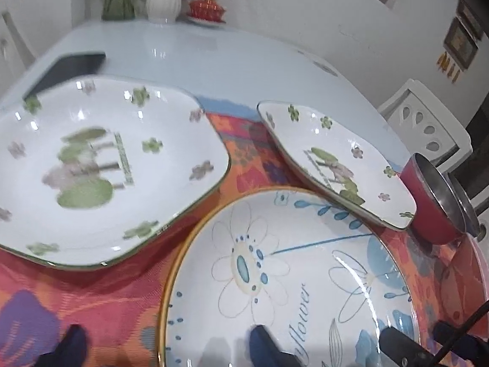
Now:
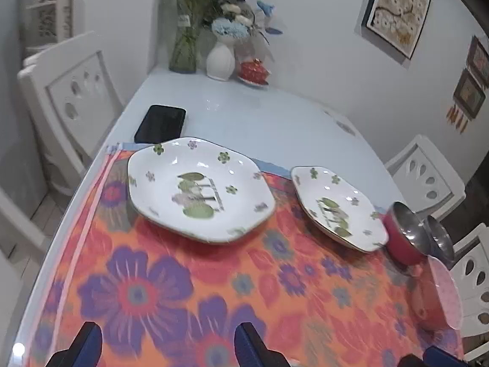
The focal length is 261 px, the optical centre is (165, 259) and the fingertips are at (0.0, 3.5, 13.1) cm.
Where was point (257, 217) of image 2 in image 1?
[193, 192]
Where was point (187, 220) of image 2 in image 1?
[59, 218]
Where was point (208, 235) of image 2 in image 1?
[83, 253]
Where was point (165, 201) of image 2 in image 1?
[32, 187]
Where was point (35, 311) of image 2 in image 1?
out of view
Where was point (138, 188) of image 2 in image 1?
out of view
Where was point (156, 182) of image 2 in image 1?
[28, 157]
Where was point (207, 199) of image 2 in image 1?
[105, 170]
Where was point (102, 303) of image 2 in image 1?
out of view
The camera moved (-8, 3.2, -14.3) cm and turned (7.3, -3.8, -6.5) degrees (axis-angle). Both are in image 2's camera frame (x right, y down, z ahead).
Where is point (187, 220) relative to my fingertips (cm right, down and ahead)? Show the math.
In image 1: (59, 218)
Lens distortion: small
Without the rotation = (59, 218) rotated by (-7.3, 3.8, 6.5) degrees = (83, 242)
Parallax in x = 83 - 187 = -104 px
Pixels from centre = 83 - 165 = -82 px
Depth = (focal length * move right - pixels from centre * move ahead) / parallax = (261 * (-8) - (-82) * (-14.3)) / (-104) = (-2088 - 1172.6) / (-104) = -3260.6 / (-104) = 31.4 cm
Right of the camera = (x - centre x) * depth / focal length = (187 - 165) * 31.4 / 261 = 2.6 cm
Down from the camera = (y - centre y) * depth / focal length = (220 - 259) * 31.4 / 261 = -4.7 cm
From the fingertips = (right, down, depth) - fingertips = (2.6, -4.7, 31.4) - (0.0, 3.5, 13.1) = (2.6, -8.2, 18.3) cm
Between the fingers? no
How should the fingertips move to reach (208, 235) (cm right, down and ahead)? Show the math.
In image 1: (83, 253)
Lens distortion: small
Without the rotation = (83, 253) rotated by (-7.3, 3.8, 6.5) degrees = (101, 278)
Parallax in x = 101 - 208 = -107 px
Pixels from centre = 101 - 165 = -64 px
Depth = (focal length * move right - pixels from centre * move ahead) / parallax = (261 * (-8) - (-64) * (-14.3)) / (-107) = (-2088 - 915.2) / (-107) = -3003.2 / (-107) = 28.1 cm
Right of the camera = (x - centre x) * depth / focal length = (208 - 165) * 28.1 / 261 = 4.6 cm
Down from the camera = (y - centre y) * depth / focal length = (235 - 259) * 28.1 / 261 = -2.6 cm
From the fingertips = (right, down, depth) - fingertips = (4.6, -2.6, 28.1) - (0.0, 3.5, 13.1) = (4.6, -6.1, 15.0) cm
Between the fingers? no
